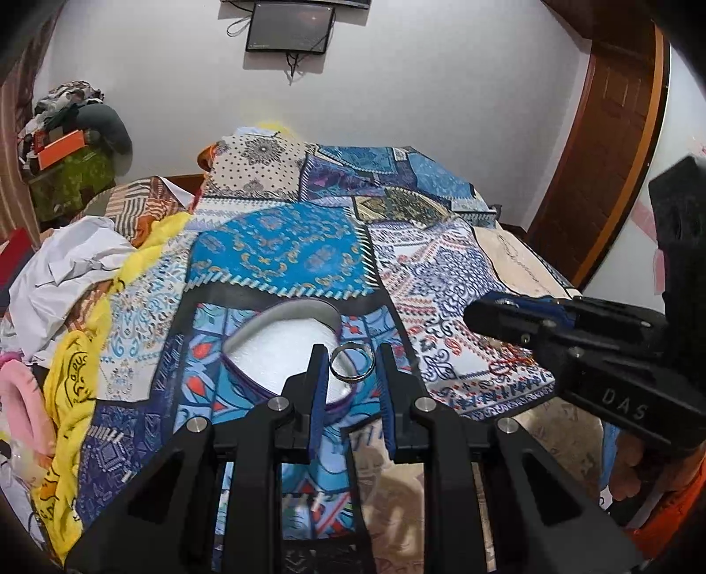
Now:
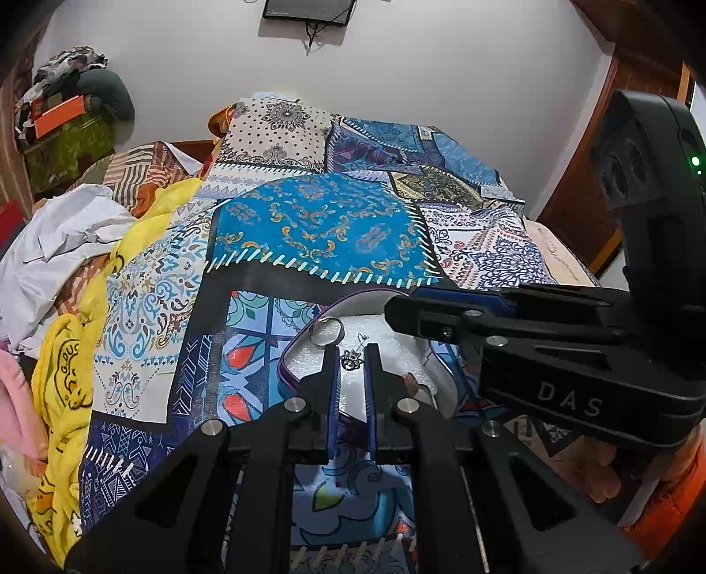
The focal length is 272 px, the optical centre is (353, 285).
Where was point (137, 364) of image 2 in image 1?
[132, 361]
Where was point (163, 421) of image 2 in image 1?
[146, 397]
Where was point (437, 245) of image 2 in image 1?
[380, 260]
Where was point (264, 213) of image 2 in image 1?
[228, 244]
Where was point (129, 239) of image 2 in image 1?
[128, 267]
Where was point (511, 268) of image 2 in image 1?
[443, 275]
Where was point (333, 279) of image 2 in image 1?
[280, 294]
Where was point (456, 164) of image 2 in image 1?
[428, 182]
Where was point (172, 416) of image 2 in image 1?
[152, 392]
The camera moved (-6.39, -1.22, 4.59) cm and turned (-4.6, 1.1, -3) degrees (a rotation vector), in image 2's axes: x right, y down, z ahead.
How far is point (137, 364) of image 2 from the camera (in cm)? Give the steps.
Same point in image 1: (132, 361)
Lens distortion: too large to triangulate
Estimated depth ≈ 15.5 cm
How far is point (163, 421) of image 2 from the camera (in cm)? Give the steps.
Same point in image 1: (146, 397)
Lens distortion: too large to triangulate
Estimated depth ≈ 11.9 cm
